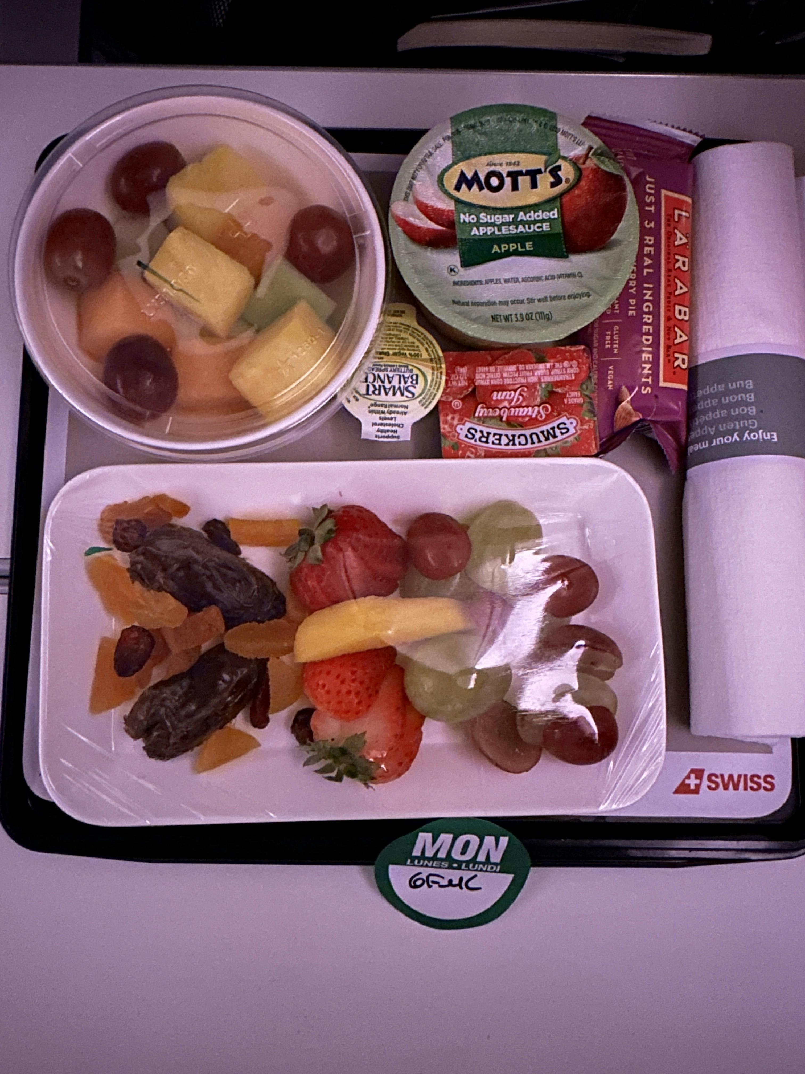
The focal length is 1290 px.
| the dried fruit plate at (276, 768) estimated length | 19.5 cm |
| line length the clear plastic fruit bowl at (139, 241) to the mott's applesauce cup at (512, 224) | 11.5 cm |
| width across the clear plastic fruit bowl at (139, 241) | 11.5 cm |
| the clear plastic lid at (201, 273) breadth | 11.4 cm |
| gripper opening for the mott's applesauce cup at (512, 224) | 7.5 cm |
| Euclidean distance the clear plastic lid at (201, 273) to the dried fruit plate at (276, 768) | 15.5 cm |
